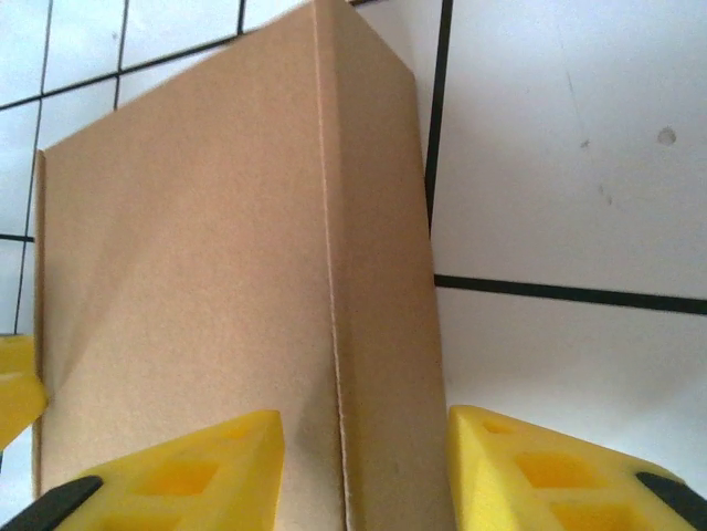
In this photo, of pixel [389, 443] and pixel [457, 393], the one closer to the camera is pixel [389, 443].
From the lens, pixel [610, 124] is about 4.5 inches away.
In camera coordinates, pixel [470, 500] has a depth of 3.0 inches.
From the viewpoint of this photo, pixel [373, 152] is 4.5 inches away.
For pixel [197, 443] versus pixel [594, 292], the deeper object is pixel [594, 292].
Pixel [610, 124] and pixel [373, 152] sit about 2.5 inches from each other.
